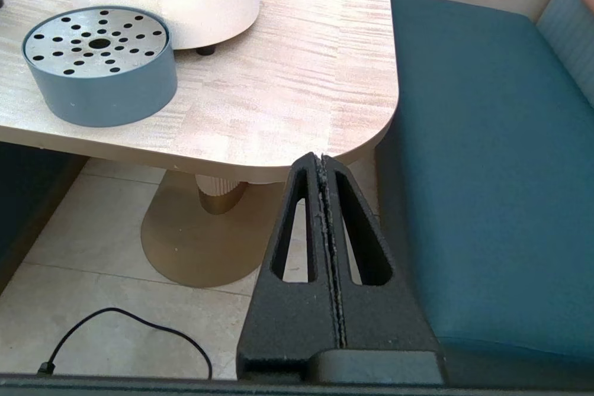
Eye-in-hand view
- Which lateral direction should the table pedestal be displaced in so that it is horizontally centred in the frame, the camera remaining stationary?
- Right
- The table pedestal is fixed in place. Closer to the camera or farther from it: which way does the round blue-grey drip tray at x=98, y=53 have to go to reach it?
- Farther
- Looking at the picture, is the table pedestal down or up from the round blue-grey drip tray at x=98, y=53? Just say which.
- Down
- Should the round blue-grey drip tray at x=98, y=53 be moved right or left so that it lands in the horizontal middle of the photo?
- Right
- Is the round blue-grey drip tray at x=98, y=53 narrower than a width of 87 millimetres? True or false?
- False
